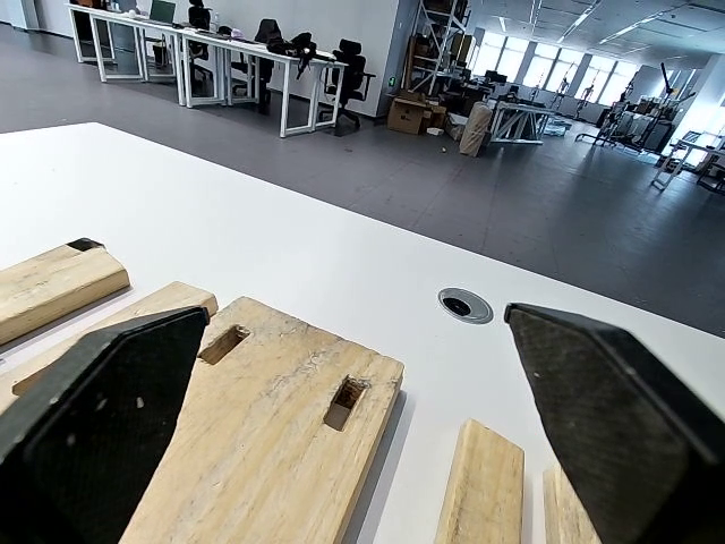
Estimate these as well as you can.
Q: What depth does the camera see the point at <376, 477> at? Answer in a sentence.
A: The distance between the lens and the point at <376, 477> is 19.4 centimetres.
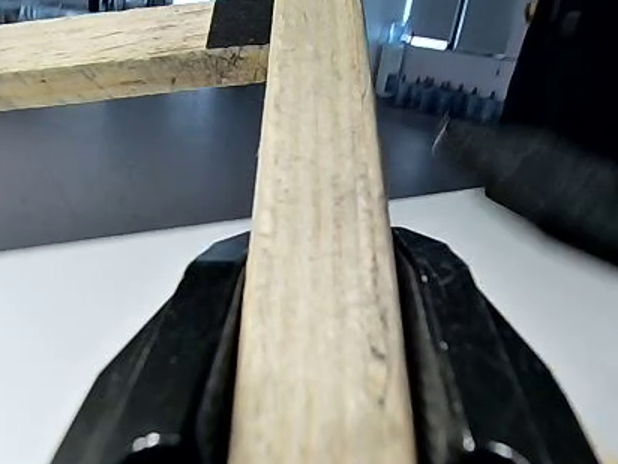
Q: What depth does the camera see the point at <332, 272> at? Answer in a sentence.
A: The distance between the lens and the point at <332, 272> is 6.6 centimetres.
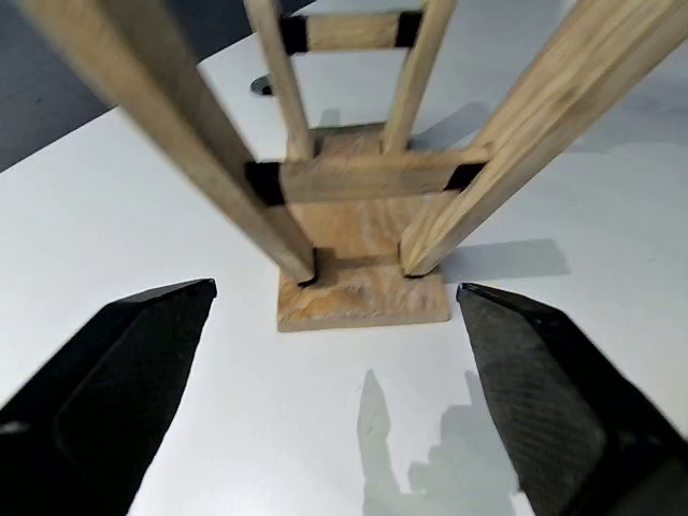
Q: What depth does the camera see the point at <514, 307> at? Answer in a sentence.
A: The distance between the lens and the point at <514, 307> is 7.3 centimetres.
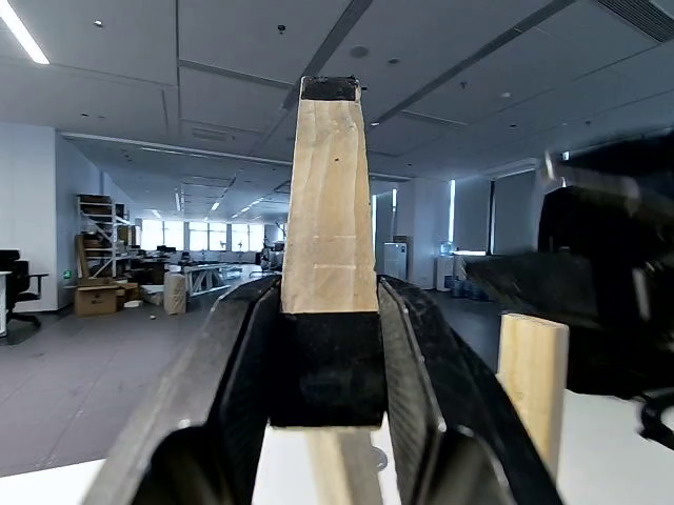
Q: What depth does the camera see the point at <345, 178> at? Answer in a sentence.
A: The distance between the lens and the point at <345, 178> is 11.8 centimetres.
